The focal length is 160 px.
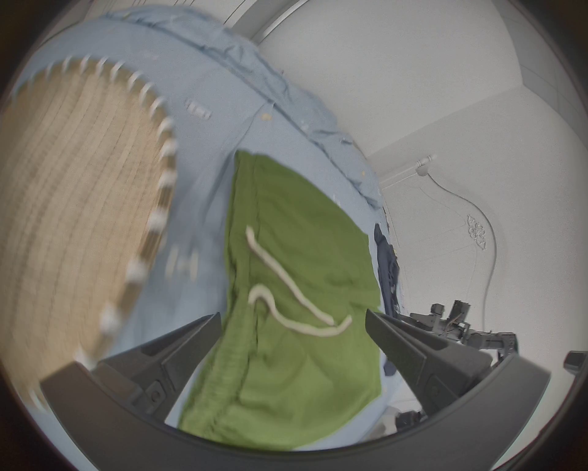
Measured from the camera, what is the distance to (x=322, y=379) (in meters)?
0.164

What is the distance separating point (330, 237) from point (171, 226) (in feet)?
0.862

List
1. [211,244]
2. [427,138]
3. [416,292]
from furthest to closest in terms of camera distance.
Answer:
[427,138] → [416,292] → [211,244]

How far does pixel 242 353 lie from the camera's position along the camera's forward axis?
107mm

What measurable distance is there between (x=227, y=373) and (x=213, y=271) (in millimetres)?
97

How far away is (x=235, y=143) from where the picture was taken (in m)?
0.235

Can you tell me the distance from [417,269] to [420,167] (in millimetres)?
822

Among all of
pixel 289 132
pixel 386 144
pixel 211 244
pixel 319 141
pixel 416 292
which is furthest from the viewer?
pixel 386 144

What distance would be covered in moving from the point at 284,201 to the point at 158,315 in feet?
0.677

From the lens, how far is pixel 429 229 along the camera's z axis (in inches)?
32.53

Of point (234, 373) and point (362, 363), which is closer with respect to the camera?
point (234, 373)

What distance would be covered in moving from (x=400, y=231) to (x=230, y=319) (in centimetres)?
118.0

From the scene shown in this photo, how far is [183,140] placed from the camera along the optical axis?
0.541 ft

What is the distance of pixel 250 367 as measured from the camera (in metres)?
0.109

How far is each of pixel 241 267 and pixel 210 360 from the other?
0.084 metres

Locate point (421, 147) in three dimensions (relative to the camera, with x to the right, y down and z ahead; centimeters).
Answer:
(116.9, -80.9, 109.5)

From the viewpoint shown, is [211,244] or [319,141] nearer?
[211,244]

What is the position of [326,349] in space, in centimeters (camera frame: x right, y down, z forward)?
(4.9, 17.0, 20.4)

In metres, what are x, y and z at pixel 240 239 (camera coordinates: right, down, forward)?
(-0.052, 0.004, 0.151)

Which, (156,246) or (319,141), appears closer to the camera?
(156,246)

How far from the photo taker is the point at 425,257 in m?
0.792

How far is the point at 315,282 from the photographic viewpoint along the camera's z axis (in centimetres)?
22.6

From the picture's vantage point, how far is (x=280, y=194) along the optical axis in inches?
9.19
